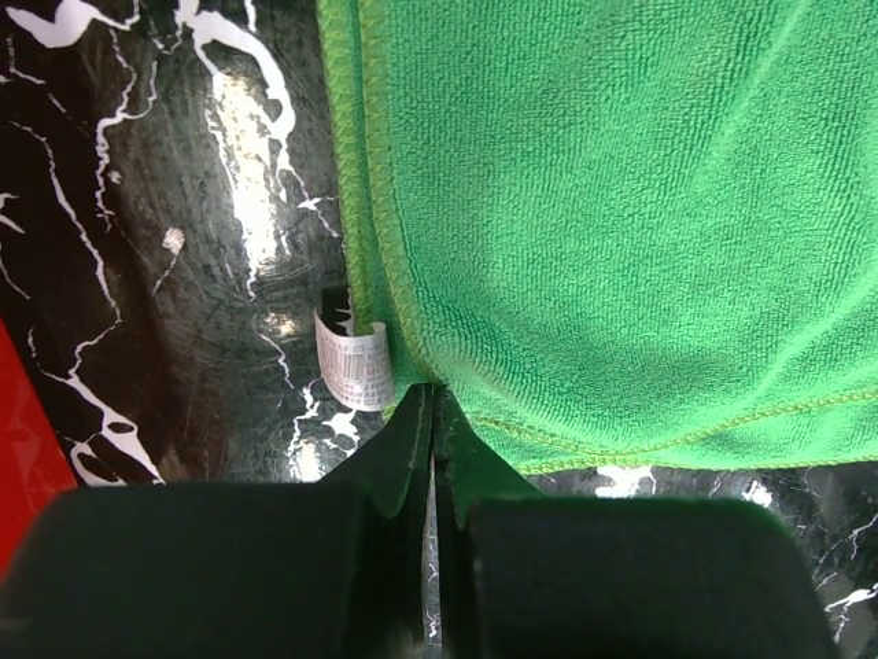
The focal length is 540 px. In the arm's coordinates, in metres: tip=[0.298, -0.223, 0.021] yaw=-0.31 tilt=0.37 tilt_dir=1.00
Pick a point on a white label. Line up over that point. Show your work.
White label: pixel (354, 363)
Spot straight below the gripper: (432, 390)
Error right in the image ≈ -0.021 m
Error up in the image ≈ 0.014 m
Image right, in the arm's axes = (cos(yaw), sin(yaw)) = (cos(-0.31), sin(-0.31)) = (0.952, -0.305)
Image up, in the arm's axes = (-sin(yaw), cos(yaw)) = (0.305, 0.952)
Move = error right × image right + error up × image up = -0.021 × (0.952, -0.305) + 0.014 × (0.305, 0.952) = (-0.016, 0.020) m
Target = tip + move = (0.298, -0.223) + (-0.016, 0.020) = (0.282, -0.203) m
Length of the move = √((-0.016)² + 0.020²) = 0.026 m
Lined up before moving (within 0.02 m)? 0.026 ≥ 0.02, so no
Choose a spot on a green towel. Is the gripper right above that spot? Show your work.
Green towel: pixel (611, 199)
Spot straight below the gripper: (432, 390)
Error right in the image ≈ 0.042 m
Error up in the image ≈ 0.056 m
Image right, in the arm's axes = (cos(yaw), sin(yaw)) = (cos(-0.31), sin(-0.31)) = (0.952, -0.305)
Image up, in the arm's axes = (-sin(yaw), cos(yaw)) = (0.305, 0.952)
Move = error right × image right + error up × image up = 0.042 × (0.952, -0.305) + 0.056 × (0.305, 0.952) = (0.057, 0.041) m
Target = tip + move = (0.298, -0.223) + (0.057, 0.041) = (0.355, -0.182) m
Length of the move = √(0.057² + 0.041²) = 0.070 m
Lined up (within 0.02 m)? 0.070 ≥ 0.02, so no
